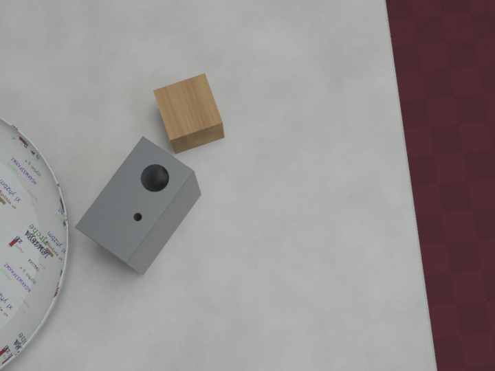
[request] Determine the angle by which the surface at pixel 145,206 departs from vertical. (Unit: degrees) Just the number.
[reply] 90
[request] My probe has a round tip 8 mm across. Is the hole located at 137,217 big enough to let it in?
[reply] no
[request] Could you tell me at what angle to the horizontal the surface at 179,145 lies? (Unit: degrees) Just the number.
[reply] 90
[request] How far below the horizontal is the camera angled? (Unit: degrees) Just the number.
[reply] 78
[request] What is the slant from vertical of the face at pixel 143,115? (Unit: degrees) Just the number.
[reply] 90
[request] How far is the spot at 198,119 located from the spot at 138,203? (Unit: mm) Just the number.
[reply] 87
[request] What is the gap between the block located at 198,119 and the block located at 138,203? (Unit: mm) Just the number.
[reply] 14
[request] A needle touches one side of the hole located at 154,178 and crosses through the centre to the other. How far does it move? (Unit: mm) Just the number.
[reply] 19
